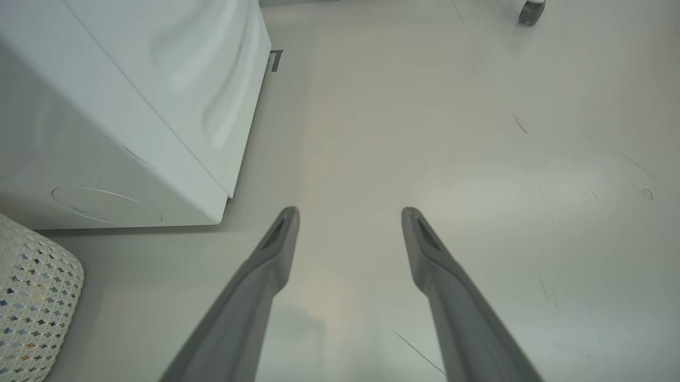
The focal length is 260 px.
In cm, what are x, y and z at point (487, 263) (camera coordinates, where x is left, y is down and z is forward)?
(-17.7, 8.7, 30.8)

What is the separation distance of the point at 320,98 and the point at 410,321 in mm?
410

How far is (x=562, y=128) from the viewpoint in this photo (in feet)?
1.362

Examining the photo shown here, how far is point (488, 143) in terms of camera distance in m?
0.411

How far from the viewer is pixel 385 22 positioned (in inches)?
25.16

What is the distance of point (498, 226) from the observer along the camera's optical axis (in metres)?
0.333

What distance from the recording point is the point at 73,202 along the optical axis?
28.0 centimetres

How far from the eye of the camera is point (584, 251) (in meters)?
0.305

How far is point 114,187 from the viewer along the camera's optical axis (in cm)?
25.5

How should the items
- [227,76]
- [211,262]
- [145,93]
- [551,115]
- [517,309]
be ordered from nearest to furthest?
[145,93]
[517,309]
[211,262]
[227,76]
[551,115]

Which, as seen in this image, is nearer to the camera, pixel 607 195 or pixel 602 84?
pixel 607 195

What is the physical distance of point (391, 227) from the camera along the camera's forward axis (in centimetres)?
34.6

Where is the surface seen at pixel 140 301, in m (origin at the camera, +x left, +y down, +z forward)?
(0.259, 0.142, 0.315)

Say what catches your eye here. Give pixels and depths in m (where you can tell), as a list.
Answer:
- caster wheel (531, 11)
- basket (31, 297)
- white washing machine (133, 107): 0.216 m

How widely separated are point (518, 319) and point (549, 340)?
0.035 metres

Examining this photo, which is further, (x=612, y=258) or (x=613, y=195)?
(x=613, y=195)

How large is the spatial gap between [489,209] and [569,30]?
1.749ft

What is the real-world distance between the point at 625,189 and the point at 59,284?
2.483ft
